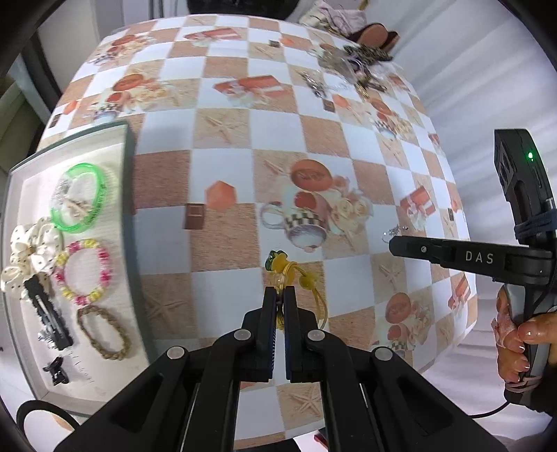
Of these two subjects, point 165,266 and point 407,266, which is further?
point 407,266

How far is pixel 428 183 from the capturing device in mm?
319

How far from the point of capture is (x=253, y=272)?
20.1 cm

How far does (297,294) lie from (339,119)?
0.250 metres

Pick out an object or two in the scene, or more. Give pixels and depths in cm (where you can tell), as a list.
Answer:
- white jewelry tray (128, 216): 16.4 cm
- braided band (103, 331)
- yellow hair tie (290, 274)
- green bangle (78, 196)
- white dotted scrunchie (25, 243)

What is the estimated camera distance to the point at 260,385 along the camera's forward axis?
180 millimetres

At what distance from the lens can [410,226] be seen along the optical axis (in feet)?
0.919

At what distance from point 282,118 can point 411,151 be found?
0.250 meters

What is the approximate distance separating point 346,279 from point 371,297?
44 mm

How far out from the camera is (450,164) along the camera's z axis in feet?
1.670

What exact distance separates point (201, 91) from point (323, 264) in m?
0.264

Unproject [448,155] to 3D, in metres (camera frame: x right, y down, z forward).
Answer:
(0.548, -0.269, 0.507)

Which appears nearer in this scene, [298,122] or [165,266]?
[165,266]

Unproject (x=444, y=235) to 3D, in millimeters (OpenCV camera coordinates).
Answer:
(298, -4, 310)

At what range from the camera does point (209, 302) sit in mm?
184

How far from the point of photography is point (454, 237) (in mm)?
323

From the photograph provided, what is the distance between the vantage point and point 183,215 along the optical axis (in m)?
0.191

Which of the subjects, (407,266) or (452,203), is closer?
(407,266)
